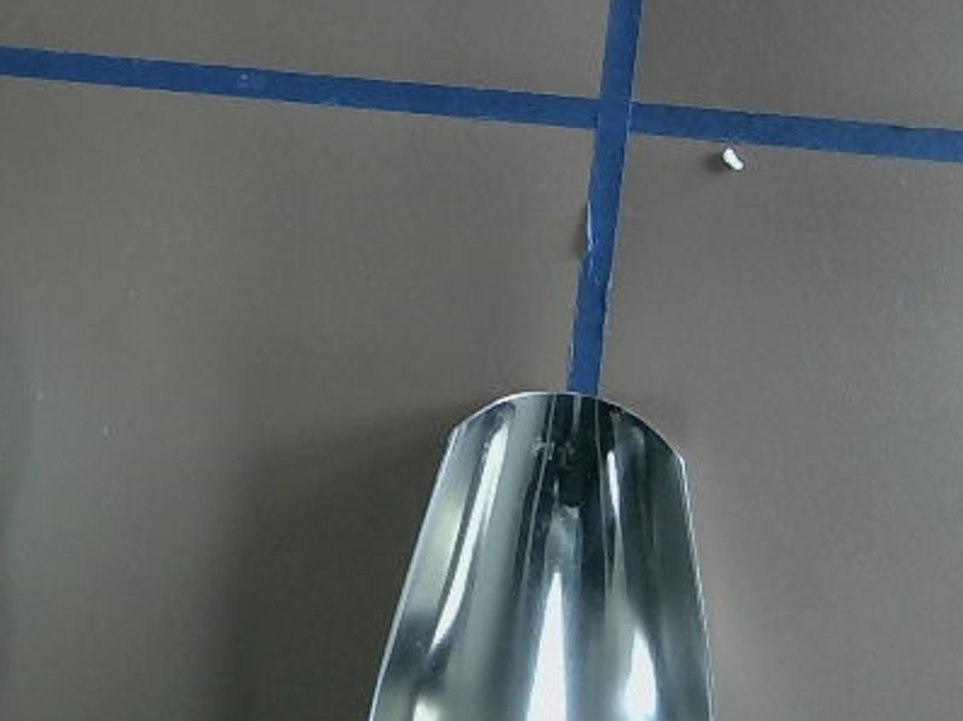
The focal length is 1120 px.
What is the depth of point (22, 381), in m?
0.38
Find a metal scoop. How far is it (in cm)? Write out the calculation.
Position in the image: (543, 700)
Opposite edges: (398, 609), (700, 609)
Span in the image = 700 − 398 = 302 px
True span ≈ 9.0 cm
Depth = focal length × true span / span in the image = 1120 × 9.0 / 302 = 33.4 cm
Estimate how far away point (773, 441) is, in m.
0.35
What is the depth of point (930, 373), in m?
0.34
